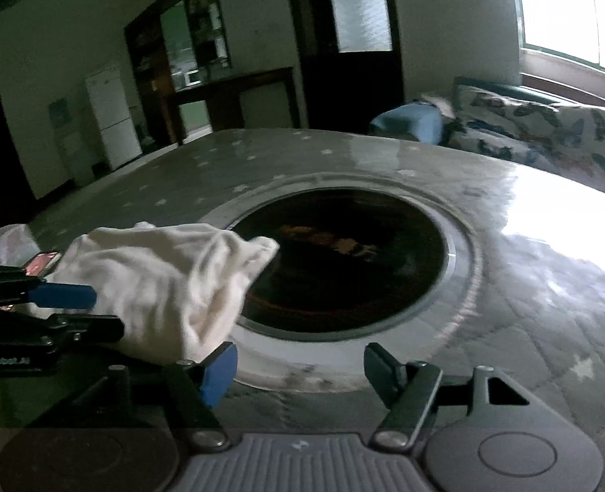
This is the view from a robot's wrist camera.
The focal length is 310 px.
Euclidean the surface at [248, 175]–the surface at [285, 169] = 2 inches
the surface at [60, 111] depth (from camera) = 120 inches
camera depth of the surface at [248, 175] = 19 inches
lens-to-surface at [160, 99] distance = 155 inches
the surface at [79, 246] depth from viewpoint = 13 inches
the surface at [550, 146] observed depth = 46 inches
